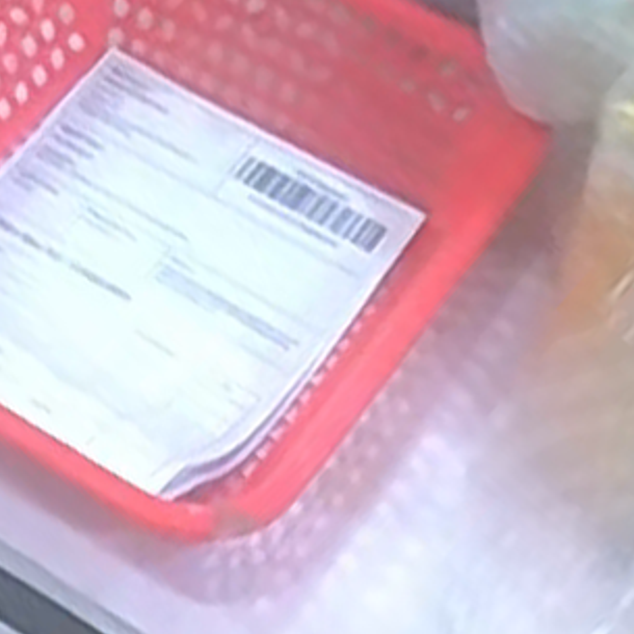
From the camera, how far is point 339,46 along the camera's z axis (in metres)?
0.610

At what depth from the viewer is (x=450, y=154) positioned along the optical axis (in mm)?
604

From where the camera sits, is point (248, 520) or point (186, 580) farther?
point (186, 580)

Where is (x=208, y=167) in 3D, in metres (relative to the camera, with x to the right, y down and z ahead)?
(-0.043, -0.059, 0.624)

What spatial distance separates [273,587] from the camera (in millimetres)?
538

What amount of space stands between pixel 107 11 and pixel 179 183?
8.1 centimetres

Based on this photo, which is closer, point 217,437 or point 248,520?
point 248,520

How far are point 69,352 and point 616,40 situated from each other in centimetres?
20.7

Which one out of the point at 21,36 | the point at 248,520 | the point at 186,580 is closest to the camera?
the point at 248,520

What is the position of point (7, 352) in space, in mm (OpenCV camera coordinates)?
(-103, 12, 520)

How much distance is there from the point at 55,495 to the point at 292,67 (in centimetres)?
19.6

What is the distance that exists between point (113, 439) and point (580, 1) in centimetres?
19.4

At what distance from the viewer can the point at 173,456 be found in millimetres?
510

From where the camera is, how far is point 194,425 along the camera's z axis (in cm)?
54.6

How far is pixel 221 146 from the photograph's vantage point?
62.9 cm

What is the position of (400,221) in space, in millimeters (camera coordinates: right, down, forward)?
(32, -37, 619)

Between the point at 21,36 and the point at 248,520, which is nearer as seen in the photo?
the point at 248,520

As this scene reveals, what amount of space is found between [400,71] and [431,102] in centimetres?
1.7

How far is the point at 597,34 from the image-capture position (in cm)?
48.5

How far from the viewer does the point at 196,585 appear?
53.8 cm

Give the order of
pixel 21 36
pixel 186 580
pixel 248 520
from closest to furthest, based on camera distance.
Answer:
1. pixel 248 520
2. pixel 186 580
3. pixel 21 36

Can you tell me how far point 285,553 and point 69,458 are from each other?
10.2 centimetres

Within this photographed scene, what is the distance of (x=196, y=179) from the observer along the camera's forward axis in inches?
24.43
